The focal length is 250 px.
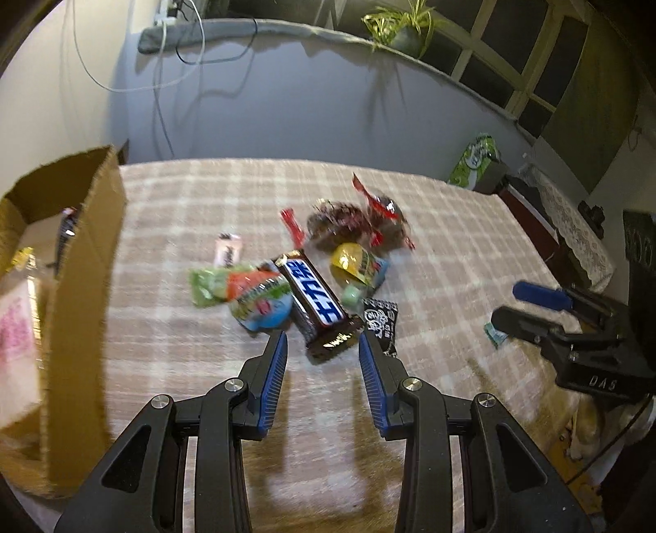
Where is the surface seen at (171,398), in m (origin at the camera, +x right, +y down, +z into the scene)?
(-0.051, 0.042, 0.065)

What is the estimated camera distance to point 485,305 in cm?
22.4

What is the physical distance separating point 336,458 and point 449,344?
0.128 meters

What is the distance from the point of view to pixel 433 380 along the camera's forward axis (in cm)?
16.0

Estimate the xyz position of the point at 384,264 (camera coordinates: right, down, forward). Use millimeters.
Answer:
(50, -6, 202)

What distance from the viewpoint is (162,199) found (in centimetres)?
20.0

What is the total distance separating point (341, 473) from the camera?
0.110 m

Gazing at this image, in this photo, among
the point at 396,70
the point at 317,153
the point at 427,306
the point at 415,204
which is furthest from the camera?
the point at 317,153

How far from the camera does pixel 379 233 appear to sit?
206 mm

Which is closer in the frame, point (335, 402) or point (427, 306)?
point (335, 402)

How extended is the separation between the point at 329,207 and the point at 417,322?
11.7 cm

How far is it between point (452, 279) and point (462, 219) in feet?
0.439

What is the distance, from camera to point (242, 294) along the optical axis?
15.3cm

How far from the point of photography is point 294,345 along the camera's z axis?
0.511 feet

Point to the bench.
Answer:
[431,229]

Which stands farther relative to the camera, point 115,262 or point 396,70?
point 396,70

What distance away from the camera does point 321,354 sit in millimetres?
153

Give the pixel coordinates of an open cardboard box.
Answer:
(85, 287)

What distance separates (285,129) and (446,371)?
2.256 feet
